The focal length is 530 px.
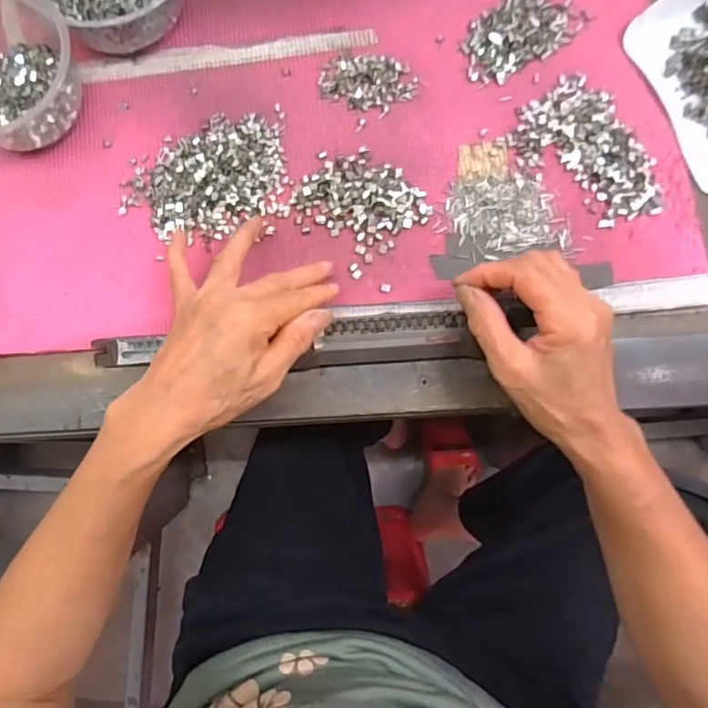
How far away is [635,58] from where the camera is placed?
0.434m

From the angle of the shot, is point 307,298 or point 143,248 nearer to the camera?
point 307,298

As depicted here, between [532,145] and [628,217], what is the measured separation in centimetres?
8.4

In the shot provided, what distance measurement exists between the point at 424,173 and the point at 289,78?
0.428 feet

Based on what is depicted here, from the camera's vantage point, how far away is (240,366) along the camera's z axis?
0.297 meters

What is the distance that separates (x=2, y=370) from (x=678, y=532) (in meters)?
0.455

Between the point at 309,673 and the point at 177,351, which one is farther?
the point at 309,673

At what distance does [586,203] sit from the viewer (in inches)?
16.15

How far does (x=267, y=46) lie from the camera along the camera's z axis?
0.413 m

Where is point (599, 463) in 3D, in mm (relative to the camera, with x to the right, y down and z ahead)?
(137, 63, 333)

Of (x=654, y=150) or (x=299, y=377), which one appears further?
(x=654, y=150)

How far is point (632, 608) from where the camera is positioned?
0.365 metres

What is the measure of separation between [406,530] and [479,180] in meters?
0.703

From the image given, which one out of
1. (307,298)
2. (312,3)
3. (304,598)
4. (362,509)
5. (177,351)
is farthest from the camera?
(362,509)

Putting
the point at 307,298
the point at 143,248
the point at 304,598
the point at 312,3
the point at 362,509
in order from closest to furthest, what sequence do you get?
1. the point at 307,298
2. the point at 143,248
3. the point at 312,3
4. the point at 304,598
5. the point at 362,509

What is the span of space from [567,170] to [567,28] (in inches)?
4.49

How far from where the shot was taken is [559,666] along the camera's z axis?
1.626 ft

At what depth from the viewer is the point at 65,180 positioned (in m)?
0.379

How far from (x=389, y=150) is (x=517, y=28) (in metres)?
0.134

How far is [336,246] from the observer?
0.390 meters

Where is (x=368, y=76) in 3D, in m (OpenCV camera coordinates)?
(0.006, -0.213, 0.411)

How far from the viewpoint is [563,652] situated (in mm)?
500

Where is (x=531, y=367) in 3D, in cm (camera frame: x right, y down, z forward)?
(9.7, 0.7, 32.4)
